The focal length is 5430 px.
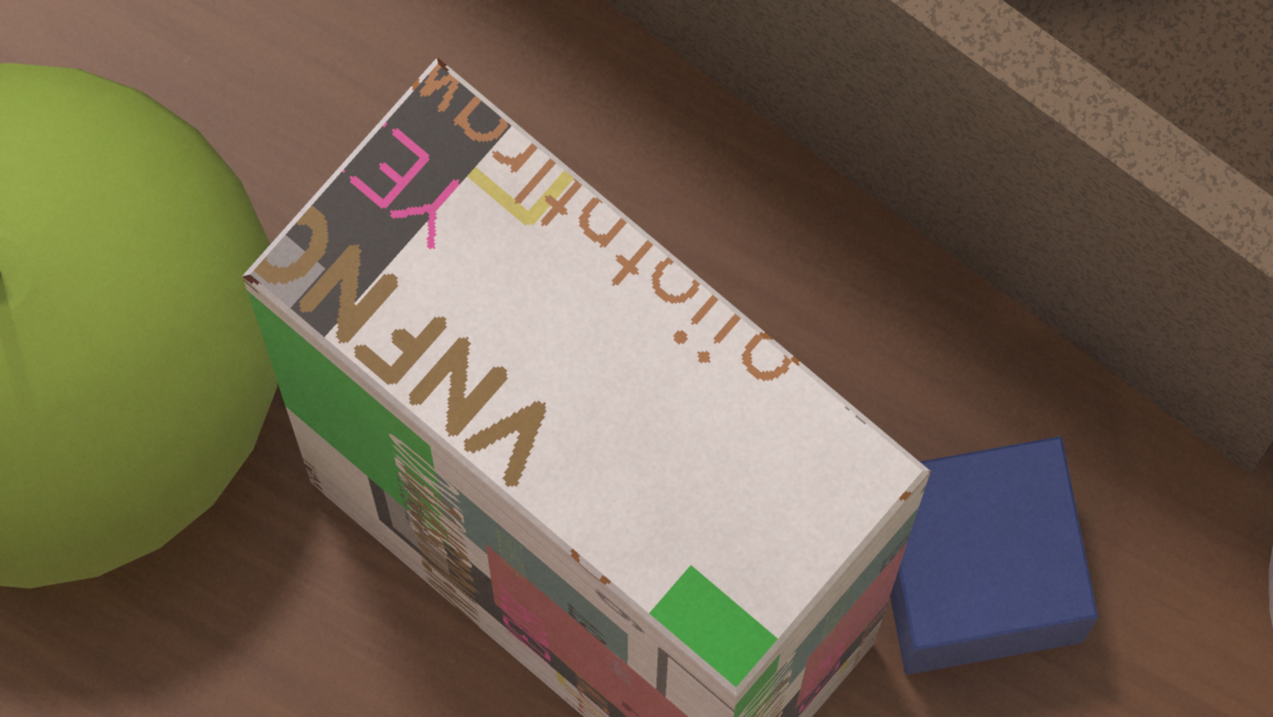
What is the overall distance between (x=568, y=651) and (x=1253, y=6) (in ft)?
0.576

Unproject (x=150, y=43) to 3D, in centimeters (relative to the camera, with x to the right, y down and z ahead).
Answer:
(-8.2, -5.3, 91.0)

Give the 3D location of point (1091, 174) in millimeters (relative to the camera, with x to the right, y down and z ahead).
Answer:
(67, -27, 797)

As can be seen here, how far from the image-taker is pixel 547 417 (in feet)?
2.389

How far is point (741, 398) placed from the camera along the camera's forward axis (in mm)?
729

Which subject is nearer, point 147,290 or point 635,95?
point 147,290

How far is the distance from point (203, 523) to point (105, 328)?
7.6 centimetres

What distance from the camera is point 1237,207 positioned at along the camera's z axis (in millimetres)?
782

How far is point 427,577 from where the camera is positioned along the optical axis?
88.4cm

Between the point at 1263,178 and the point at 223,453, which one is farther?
the point at 1263,178

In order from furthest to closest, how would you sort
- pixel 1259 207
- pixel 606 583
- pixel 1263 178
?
pixel 1263 178 → pixel 1259 207 → pixel 606 583

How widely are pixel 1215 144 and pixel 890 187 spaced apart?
57mm

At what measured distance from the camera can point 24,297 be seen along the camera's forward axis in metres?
0.824

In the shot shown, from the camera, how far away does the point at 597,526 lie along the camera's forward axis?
2.379ft

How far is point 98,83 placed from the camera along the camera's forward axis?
85.2 cm

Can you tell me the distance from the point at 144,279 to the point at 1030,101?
14.2 centimetres

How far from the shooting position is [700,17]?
2.876 ft
